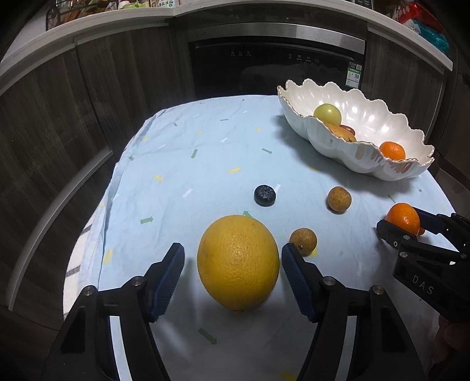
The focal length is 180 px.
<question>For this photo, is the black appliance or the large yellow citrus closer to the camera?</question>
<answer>the large yellow citrus</answer>
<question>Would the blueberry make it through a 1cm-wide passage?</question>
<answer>nope</answer>
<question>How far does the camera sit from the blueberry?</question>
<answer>approximately 17.1cm</answer>
